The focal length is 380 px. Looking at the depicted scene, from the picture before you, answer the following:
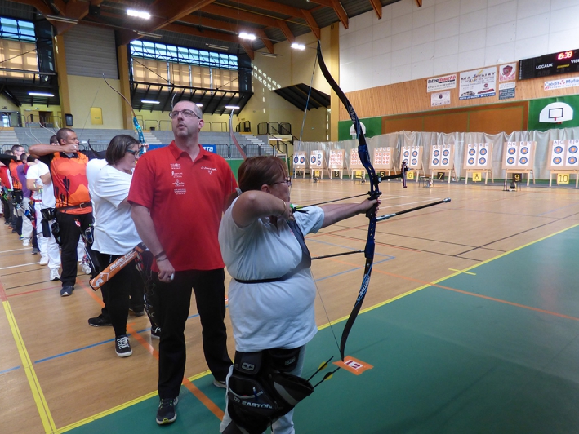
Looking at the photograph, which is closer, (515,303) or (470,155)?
(515,303)

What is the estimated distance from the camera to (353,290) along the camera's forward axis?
328cm

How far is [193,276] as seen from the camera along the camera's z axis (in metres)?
1.66

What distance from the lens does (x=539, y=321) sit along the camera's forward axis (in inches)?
101

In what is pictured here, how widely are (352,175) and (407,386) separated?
632 inches

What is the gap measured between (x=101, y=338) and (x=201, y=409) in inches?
44.9

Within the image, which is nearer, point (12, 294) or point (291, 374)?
point (291, 374)

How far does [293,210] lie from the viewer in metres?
1.19

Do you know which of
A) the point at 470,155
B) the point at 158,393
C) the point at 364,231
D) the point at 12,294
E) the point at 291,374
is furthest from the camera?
the point at 470,155

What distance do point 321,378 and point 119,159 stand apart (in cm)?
167

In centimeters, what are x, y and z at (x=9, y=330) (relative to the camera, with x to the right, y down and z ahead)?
(-197, 80, 265)

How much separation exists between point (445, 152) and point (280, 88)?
1218 centimetres

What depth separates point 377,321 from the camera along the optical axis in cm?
265

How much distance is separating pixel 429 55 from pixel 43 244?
51.7 feet

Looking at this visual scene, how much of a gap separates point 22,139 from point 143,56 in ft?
28.7

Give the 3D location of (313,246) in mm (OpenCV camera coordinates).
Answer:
(318, 391, 5019)

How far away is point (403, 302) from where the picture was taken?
2968mm

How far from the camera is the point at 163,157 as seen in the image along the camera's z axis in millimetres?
1621

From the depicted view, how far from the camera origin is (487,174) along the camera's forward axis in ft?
46.5

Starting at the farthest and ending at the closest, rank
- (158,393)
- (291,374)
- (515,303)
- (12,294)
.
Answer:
(12,294), (515,303), (158,393), (291,374)

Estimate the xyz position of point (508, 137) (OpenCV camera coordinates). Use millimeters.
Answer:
(7659, -2788, 13576)

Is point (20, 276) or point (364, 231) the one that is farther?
point (364, 231)

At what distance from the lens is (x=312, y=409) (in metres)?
1.73
